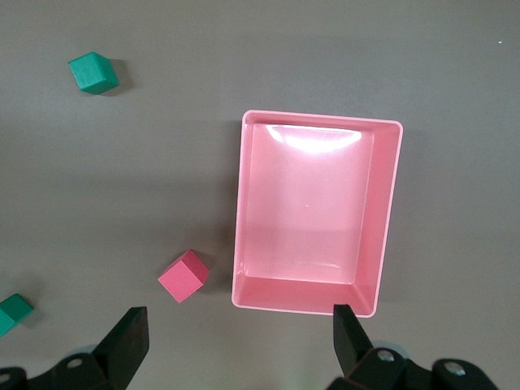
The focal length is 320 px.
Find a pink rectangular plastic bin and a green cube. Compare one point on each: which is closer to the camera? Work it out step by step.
Pink rectangular plastic bin: at (317, 180), depth ≈ 58.0 cm
Green cube: at (93, 71), depth ≈ 51.5 cm
Depths: 51.5 < 58.0
Closer to the camera: green cube
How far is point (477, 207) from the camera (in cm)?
57.9
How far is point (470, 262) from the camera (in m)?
0.598
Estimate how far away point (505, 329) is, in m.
0.620
